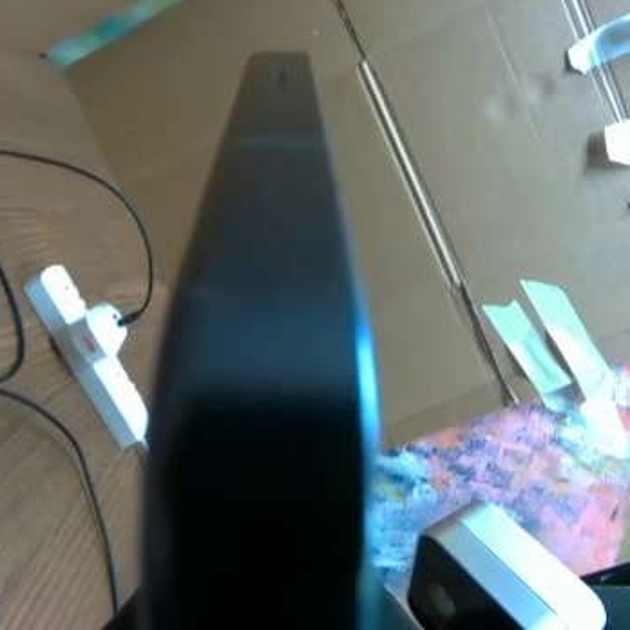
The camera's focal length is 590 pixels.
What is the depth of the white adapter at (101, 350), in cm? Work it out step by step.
Real span ~ 6.2 cm
Edge pixels: (73, 368), (125, 336)
Apparent span = sqrt((125 - 73)**2 + (368 - 336)**2) = 61 px
Depth = focal length * real span / apparent span = 590 * 6.2 / 61 = 60.0 cm
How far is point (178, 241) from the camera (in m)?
0.985
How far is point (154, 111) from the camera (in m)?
0.954
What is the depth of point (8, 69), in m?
0.764
